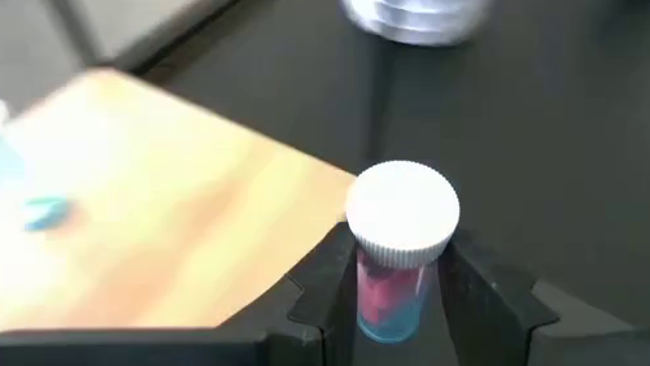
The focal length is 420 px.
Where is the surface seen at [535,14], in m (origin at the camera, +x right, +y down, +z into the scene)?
(0.209, -0.167, 0.395)

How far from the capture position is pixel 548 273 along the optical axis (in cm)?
23.6

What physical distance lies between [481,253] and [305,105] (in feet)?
0.832

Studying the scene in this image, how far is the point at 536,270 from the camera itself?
0.778 ft

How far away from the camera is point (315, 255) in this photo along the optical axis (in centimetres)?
8.7

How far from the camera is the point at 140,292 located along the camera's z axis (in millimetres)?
190

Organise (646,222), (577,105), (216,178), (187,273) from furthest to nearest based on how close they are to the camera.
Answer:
(577,105), (646,222), (216,178), (187,273)

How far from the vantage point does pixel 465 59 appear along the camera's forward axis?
35.5 centimetres

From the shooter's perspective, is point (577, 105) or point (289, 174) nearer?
point (289, 174)

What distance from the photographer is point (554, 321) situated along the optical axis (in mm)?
58

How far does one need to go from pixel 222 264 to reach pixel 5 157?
9.6 centimetres

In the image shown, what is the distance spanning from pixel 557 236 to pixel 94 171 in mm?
268

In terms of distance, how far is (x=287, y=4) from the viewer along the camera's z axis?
0.407 meters

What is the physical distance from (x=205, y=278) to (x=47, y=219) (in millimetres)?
84

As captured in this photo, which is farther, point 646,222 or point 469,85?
point 469,85

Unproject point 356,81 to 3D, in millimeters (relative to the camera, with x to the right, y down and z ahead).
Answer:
(26, -83, 339)

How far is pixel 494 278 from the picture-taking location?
0.237 ft

